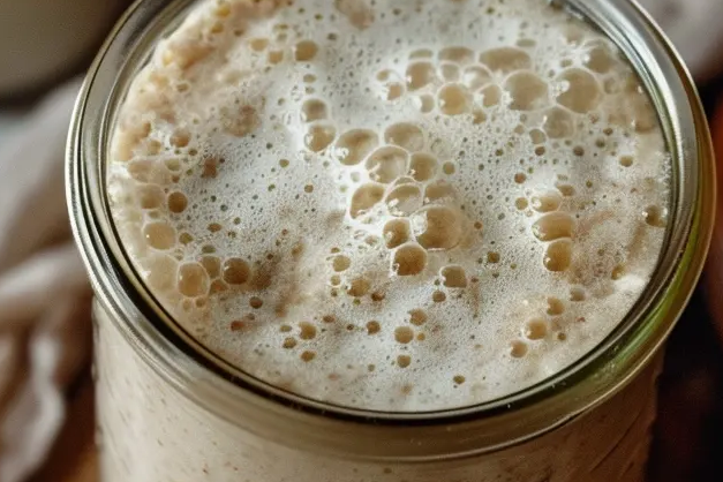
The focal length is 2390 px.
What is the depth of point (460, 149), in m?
0.365
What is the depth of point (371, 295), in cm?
35.0
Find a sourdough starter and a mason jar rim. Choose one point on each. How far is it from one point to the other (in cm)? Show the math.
Sourdough starter: at (389, 299), depth ≈ 35.0 cm
Mason jar rim: at (353, 421), depth ≈ 33.1 cm
Difference in the image plane ≈ 1.7 cm
Depth difference = 35.0 - 33.1 = 1.9 cm
Total distance = √(difference in the image plane² + depth difference²) = √(1.7² + 1.9²) = 2.5 cm
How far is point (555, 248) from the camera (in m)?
0.353
